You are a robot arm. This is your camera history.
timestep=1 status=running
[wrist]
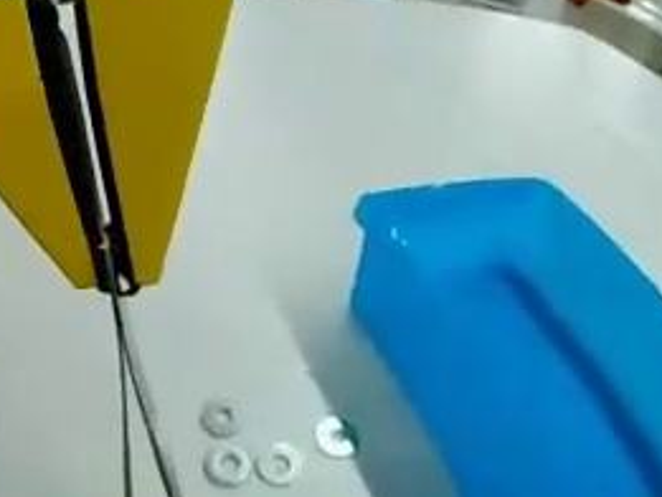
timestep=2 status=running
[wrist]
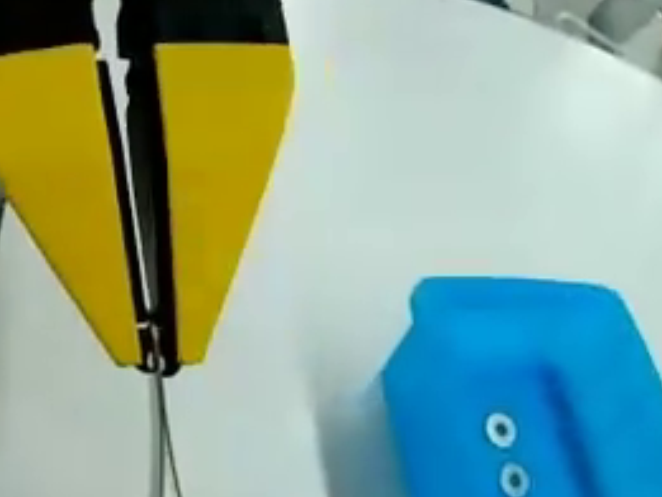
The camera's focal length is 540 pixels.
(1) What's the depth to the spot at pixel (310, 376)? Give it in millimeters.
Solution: 209 mm
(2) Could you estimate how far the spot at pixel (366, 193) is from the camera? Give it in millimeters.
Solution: 304 mm
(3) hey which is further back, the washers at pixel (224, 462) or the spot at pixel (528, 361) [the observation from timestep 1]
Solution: the spot at pixel (528, 361)
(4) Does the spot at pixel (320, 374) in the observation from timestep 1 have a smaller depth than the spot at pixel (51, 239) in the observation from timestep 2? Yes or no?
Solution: no
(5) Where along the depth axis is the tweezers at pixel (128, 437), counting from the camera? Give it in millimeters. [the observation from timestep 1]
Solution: 165 mm
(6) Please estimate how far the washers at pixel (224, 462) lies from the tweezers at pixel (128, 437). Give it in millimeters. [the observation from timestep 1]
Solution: 35 mm
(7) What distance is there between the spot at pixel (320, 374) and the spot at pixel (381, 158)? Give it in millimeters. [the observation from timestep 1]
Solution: 187 mm
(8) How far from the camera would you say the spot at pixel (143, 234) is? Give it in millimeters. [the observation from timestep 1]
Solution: 71 mm
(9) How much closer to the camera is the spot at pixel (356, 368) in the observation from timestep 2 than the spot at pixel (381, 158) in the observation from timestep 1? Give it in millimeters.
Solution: 135 mm
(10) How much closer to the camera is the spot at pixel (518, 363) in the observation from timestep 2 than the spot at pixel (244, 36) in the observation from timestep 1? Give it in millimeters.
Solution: 284 mm
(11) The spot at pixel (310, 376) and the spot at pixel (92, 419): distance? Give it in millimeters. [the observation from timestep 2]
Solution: 86 mm
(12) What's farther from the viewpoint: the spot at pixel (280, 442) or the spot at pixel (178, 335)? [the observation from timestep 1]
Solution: the spot at pixel (178, 335)
